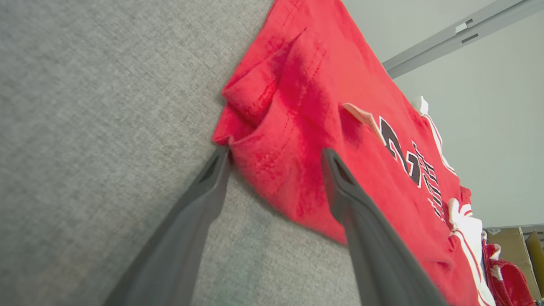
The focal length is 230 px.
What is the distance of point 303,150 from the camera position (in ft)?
0.391

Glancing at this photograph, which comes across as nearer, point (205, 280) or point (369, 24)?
point (205, 280)

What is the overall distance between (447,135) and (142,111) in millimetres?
884

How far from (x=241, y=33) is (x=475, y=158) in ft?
3.101

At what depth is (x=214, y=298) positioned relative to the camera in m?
0.084

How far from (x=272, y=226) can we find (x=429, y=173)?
0.246m

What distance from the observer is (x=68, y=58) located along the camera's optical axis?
0.068 m

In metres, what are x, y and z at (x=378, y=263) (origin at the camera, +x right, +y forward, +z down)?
(0.029, 0.062, 0.030)

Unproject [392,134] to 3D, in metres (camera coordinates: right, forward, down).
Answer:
(0.117, 0.218, -0.018)

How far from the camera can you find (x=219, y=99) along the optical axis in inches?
4.00

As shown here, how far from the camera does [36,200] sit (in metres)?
0.059

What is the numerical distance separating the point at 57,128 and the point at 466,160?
3.328 ft

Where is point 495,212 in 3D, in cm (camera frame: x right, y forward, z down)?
(92.1, 90.0, 24.5)

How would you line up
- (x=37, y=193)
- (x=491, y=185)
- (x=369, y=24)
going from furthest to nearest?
(x=491, y=185) > (x=369, y=24) > (x=37, y=193)

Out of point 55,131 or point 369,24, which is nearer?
point 55,131

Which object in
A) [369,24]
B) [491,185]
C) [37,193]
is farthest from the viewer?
[491,185]

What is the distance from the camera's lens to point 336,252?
0.422 feet

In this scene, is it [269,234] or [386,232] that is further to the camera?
[269,234]

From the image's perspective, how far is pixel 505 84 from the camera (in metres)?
0.551

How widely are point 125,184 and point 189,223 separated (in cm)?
2.6

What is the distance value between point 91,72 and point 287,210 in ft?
0.314

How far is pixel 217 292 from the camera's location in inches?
3.33

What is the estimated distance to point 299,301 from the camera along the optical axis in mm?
106
